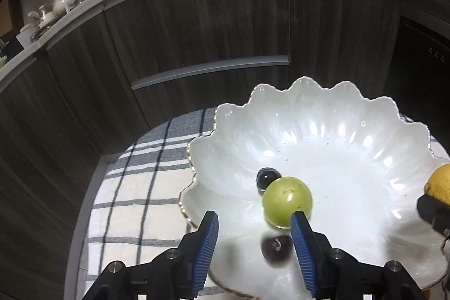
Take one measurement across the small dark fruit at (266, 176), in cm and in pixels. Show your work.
Physical size ≈ 2.6 cm
Opposite edges: (256, 186), (275, 169)
Size in the image = √((275 - 256)² + (186 - 169)²) = 25 px
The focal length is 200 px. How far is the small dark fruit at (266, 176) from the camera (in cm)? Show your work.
Depth = focal length × physical size / size in the image = 200 × 2.6 / 25 = 20.8 cm
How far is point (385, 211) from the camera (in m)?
0.192
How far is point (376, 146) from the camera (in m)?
0.235
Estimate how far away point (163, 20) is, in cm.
46.0
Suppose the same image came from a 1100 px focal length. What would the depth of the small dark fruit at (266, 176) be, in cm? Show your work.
Depth = focal length × physical size / size in the image = 1100 × 2.6 / 25 = 114.4 cm
